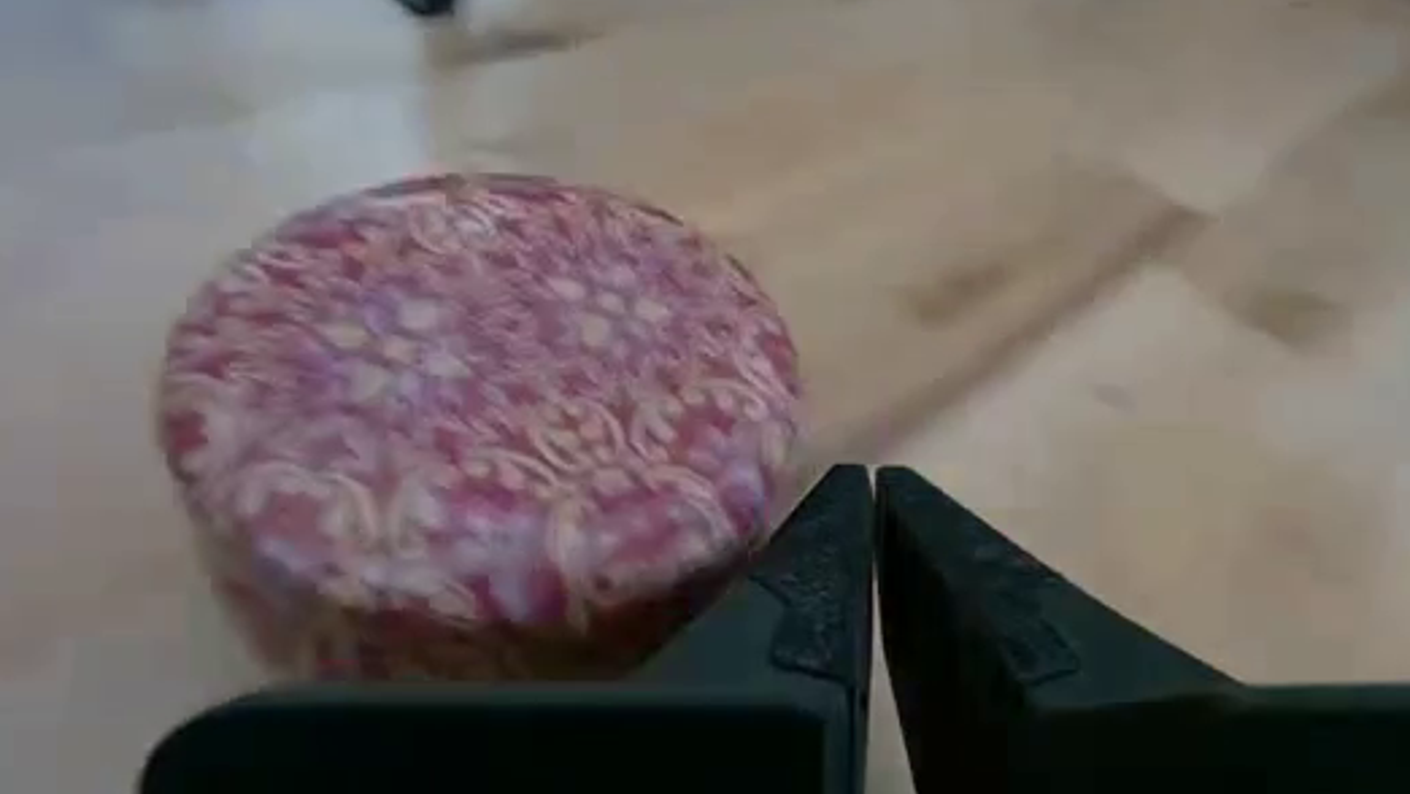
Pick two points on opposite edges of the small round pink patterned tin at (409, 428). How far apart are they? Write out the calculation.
True span ≈ 6.1 cm
Endpoints: (158, 428), (798, 428)
Span in the image = 798 - 158 = 640 px
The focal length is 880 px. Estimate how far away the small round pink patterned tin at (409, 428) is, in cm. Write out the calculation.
Depth = focal length × true span / span in the image = 880 × 6.1 / 640 = 8.4 cm
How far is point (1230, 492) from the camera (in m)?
0.153
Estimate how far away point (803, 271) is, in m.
0.170
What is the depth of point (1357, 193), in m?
0.250
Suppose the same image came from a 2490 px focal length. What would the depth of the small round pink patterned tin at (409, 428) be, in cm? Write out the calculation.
Depth = focal length × true span / span in the image = 2490 × 6.1 / 640 = 23.7 cm
